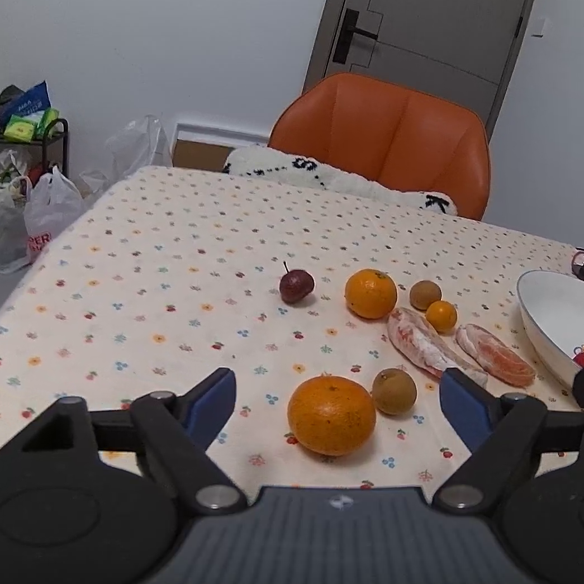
depth of the orange chair located at (384, 143)
a: 313.3 cm
b: 89.4 cm
c: 167.4 cm
d: 586.3 cm
=> b: 89.4 cm
Hey, how wide's the big orange located at (332, 416)?
a: 7.5 cm
b: 2.5 cm
c: 4.4 cm
=> c: 4.4 cm
Compute the depth of the big orange located at (332, 416) in camera coordinates.
a: 10.2 cm
b: 5.7 cm
c: 3.1 cm
d: 18.6 cm
=> d: 18.6 cm
Who's farther from the camera here, the cloth located at (149, 261) or the brown fruit located at (393, 390)?
a: the brown fruit
b: the cloth
=> b: the cloth
